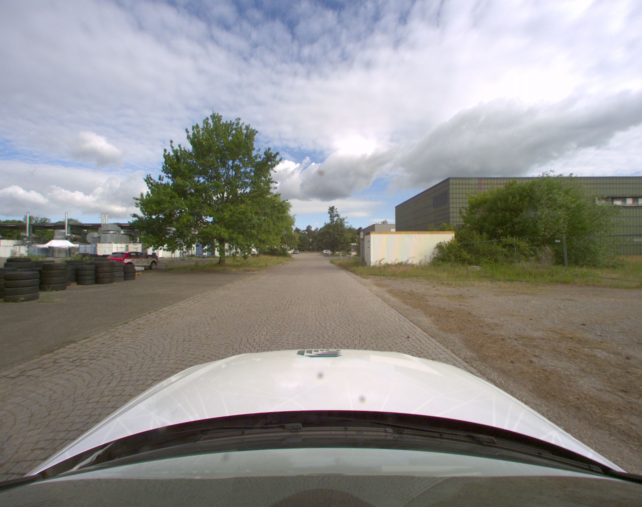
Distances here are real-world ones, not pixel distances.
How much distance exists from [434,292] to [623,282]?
24.3ft

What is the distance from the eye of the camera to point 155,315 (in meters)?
6.38

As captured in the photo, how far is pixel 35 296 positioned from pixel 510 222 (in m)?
26.0

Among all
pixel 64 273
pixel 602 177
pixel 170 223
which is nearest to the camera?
pixel 64 273

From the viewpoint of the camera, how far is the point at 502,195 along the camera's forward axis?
1983 cm

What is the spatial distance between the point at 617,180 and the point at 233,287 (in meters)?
47.7

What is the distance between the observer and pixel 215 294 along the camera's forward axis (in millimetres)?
9436

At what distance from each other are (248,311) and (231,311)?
0.41m

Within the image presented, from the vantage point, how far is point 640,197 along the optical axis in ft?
113

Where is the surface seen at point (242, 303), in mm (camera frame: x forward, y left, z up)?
(7806, 2289, -1451)

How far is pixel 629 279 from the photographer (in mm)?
11655

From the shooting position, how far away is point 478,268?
1698 centimetres

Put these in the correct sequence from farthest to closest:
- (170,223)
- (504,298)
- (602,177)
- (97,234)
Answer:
(97,234)
(602,177)
(170,223)
(504,298)

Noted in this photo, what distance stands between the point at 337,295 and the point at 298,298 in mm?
1381

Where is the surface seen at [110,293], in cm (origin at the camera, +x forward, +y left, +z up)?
(935, 748, -139)

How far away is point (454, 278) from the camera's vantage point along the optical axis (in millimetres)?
13361

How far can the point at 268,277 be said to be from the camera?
51.5 ft

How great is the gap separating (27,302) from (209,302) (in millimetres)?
5109

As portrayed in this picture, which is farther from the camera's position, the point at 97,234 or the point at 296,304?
the point at 97,234

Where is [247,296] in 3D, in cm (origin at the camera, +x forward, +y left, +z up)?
(904, 250, -145)

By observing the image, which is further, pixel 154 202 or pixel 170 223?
pixel 170 223

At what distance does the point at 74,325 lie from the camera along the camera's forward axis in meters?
5.36

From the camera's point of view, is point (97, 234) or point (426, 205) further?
point (97, 234)
